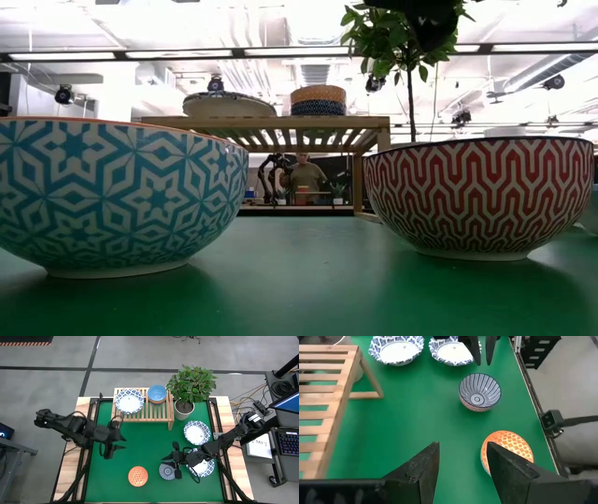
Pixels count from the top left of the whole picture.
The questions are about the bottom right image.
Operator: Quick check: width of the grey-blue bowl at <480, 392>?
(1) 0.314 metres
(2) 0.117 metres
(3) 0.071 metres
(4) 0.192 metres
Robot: (2)
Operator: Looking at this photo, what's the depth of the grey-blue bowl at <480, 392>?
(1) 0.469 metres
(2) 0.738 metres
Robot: (1)
